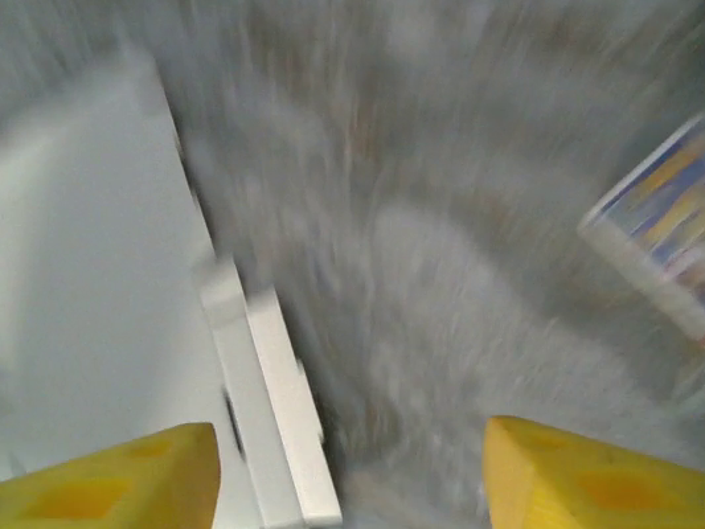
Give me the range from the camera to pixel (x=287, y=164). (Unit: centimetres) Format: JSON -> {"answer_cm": 31.0}
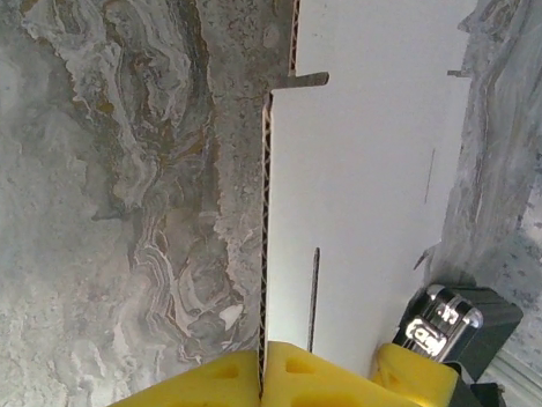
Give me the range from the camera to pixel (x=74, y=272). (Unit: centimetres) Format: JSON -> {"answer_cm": 20.5}
